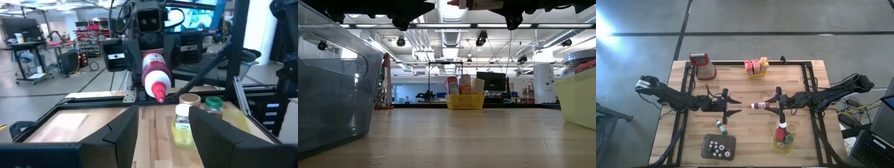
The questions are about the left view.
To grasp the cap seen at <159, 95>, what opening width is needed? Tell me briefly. Close to 12 millimeters.
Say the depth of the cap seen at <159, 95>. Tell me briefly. That's 146 millimeters.
